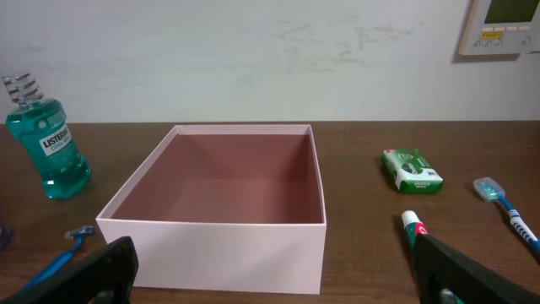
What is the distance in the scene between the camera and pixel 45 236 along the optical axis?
33.9 cm

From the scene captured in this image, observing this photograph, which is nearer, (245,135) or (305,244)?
(305,244)

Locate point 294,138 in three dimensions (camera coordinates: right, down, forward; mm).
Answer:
(37, -17, 385)

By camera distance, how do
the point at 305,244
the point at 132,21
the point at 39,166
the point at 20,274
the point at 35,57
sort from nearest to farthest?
1. the point at 305,244
2. the point at 20,274
3. the point at 39,166
4. the point at 132,21
5. the point at 35,57

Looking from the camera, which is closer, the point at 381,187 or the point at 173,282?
the point at 173,282

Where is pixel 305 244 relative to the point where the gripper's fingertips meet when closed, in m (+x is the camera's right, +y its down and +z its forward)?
(0.030, 0.040, 0.125)

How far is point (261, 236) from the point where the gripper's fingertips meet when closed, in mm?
127

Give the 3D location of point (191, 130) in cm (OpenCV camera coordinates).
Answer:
(-10.8, -2.9, 38.8)

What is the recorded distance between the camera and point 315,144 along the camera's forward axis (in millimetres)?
527

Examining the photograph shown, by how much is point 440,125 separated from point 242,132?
462 mm

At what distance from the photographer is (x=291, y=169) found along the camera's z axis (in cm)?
41.3

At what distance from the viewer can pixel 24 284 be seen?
0.924 feet

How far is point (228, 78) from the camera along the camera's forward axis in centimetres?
59.8

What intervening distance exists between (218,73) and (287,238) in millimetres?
462

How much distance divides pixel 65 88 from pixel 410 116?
2.609ft

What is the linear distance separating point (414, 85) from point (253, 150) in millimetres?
405

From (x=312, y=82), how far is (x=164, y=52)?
12.64 inches

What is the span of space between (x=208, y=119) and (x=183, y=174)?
256 millimetres

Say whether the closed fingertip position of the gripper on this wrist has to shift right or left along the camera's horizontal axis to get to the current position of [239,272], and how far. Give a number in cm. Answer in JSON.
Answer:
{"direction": "left", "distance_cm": 2.5}

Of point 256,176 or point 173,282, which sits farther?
point 256,176

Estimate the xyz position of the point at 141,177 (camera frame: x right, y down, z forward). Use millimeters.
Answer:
(-137, 29, 295)

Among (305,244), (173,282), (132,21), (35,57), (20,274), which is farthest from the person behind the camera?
(35,57)

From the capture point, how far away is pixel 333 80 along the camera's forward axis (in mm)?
588

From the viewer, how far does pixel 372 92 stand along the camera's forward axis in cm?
59.5

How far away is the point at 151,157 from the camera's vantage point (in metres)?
0.322

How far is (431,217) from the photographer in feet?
1.132

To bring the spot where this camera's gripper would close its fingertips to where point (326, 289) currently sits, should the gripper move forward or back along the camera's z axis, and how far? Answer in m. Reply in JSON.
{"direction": "forward", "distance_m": 0.170}
